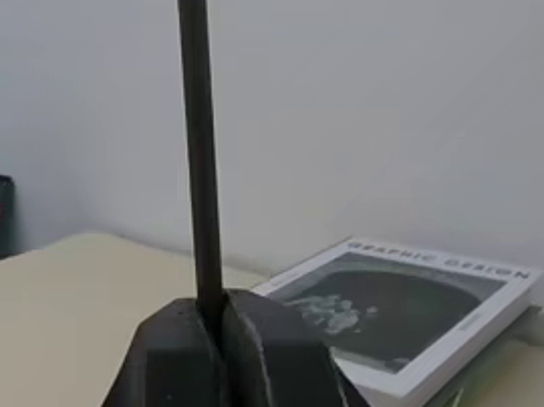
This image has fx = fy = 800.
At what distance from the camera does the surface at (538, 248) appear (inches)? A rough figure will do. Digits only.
25
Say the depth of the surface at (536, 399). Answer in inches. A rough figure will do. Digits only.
22
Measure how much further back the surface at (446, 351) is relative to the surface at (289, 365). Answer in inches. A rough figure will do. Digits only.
16
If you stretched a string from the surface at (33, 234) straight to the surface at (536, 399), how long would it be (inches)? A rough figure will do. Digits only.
26
